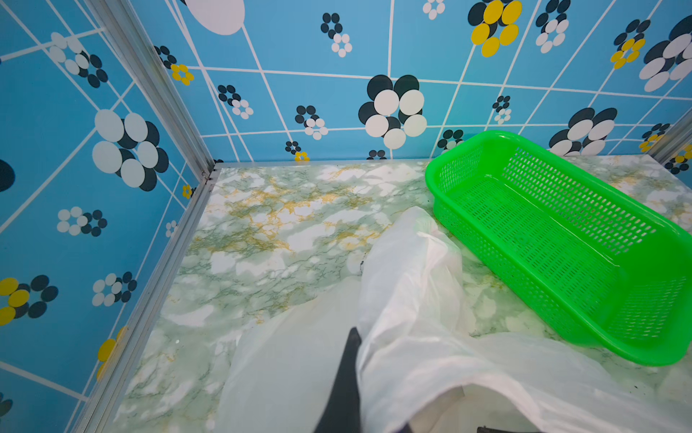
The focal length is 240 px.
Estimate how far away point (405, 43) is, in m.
0.455
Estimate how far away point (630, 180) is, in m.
0.575
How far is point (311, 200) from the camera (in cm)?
51.8
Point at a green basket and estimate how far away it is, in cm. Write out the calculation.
Location: (589, 256)
Edges: (529, 306), (602, 181)
Span in the image = sqrt((602 - 529)^2 + (306 - 181)^2) = 145 px
Actual span ≈ 25.0 cm
Distance = focal length * actual span / span in the image = 240 * 25.0 / 145 = 41.4 cm
